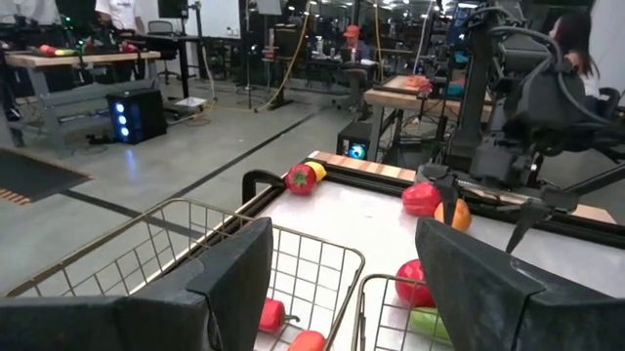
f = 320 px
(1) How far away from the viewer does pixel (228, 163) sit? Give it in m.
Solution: 3.02 meters.
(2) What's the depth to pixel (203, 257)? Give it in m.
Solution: 0.07 meters.
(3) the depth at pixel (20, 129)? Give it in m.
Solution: 3.06 meters.
